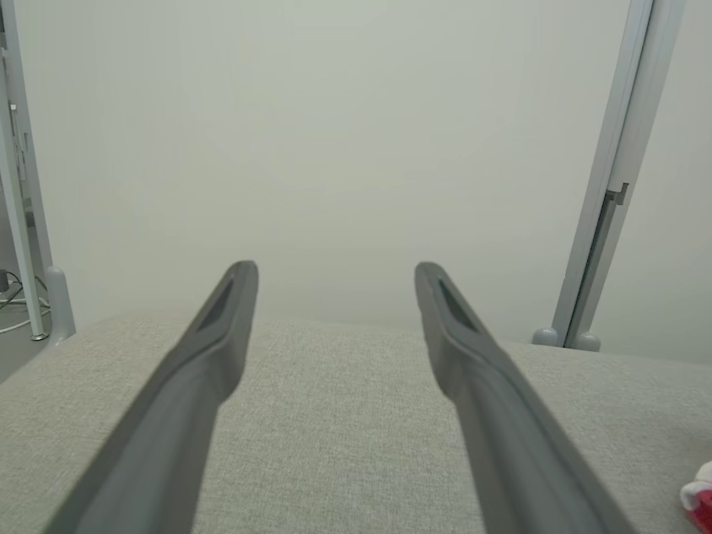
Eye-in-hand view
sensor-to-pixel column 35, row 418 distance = 12.3 in
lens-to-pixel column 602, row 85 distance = 23.3 in
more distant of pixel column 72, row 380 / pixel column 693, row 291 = pixel column 693, row 291
